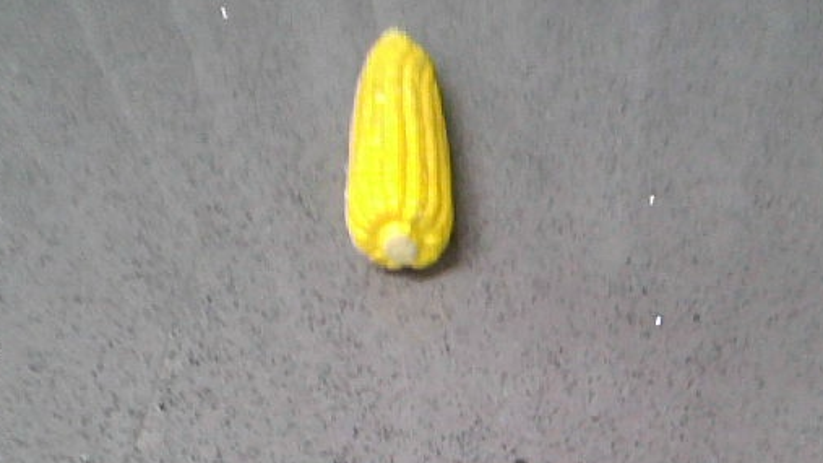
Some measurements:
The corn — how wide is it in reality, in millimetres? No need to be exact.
approx. 48 mm
